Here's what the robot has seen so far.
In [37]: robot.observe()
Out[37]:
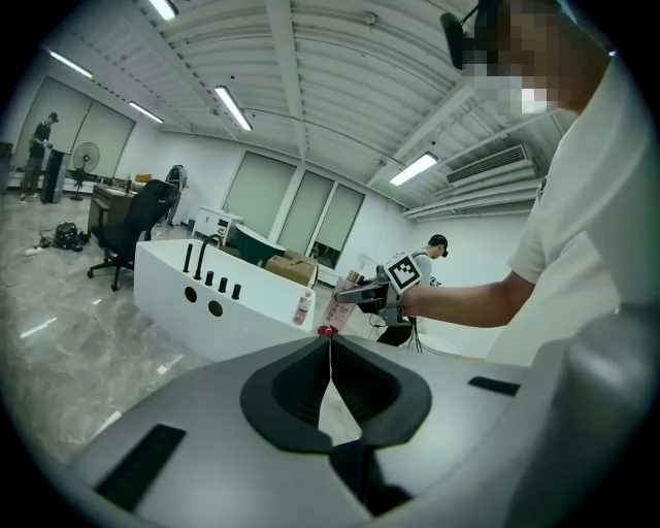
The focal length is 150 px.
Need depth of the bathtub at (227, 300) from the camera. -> I'd estimate 0.79 m.
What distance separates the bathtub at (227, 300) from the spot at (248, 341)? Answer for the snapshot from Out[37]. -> That's roughly 0.29 m.
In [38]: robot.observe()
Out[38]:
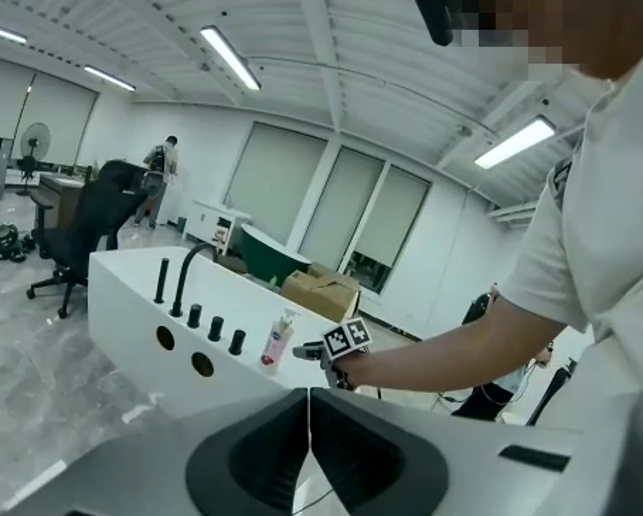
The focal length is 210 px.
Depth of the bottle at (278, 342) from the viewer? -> It's about 0.60 m away.
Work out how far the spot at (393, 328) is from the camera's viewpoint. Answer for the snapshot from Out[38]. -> Roughly 3.48 m.
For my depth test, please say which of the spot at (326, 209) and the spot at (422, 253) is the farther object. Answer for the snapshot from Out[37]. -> That's the spot at (326, 209).
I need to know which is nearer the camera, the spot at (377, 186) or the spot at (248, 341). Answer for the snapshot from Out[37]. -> Pretty sure it's the spot at (248, 341).
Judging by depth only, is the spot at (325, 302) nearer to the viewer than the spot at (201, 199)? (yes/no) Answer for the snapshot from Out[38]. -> yes
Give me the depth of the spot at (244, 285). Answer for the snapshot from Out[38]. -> About 1.26 m.
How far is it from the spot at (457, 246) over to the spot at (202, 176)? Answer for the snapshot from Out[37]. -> Around 6.10 m.
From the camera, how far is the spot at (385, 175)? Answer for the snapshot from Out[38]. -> It's 3.47 m away.
